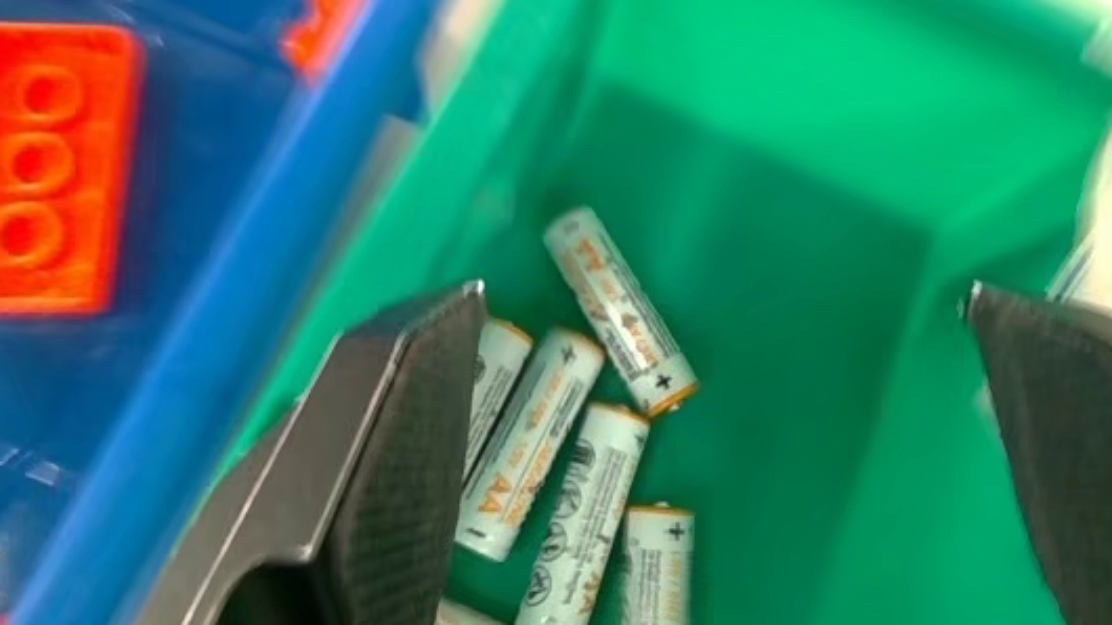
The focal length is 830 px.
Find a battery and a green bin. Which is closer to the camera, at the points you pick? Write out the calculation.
Battery: pixel (573, 556), depth ~ 18.3 cm
Green bin: pixel (754, 99), depth ~ 20.9 cm
Compare the depths: 18.3 < 20.9
Closer: battery
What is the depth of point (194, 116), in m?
0.188
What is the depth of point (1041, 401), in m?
0.084
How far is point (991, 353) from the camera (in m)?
0.096
